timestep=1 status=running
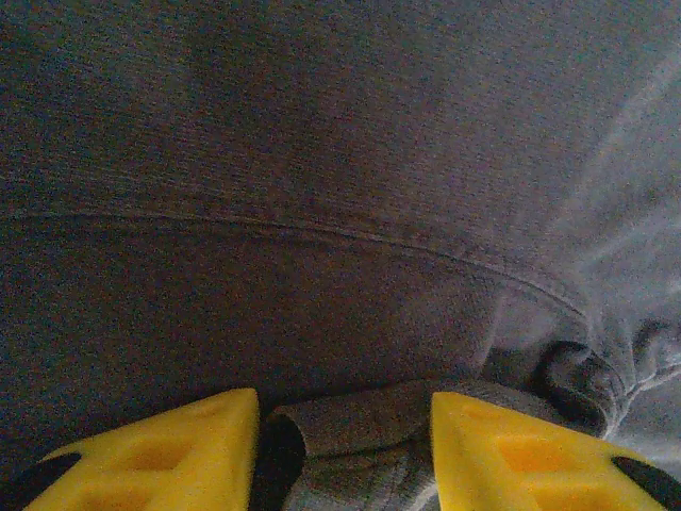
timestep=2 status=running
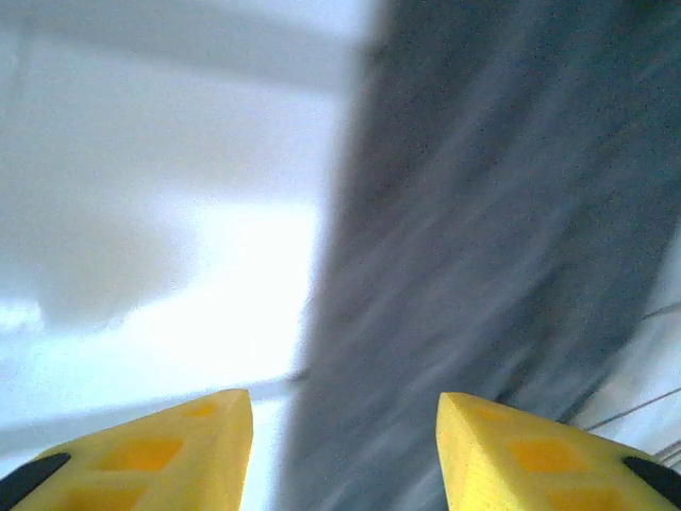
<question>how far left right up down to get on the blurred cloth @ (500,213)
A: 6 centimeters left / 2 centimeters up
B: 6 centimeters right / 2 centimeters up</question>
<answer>B</answer>
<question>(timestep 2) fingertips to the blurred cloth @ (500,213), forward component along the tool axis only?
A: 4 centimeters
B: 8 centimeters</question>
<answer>B</answer>
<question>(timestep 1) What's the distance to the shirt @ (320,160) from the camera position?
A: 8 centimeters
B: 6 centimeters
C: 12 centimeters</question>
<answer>A</answer>
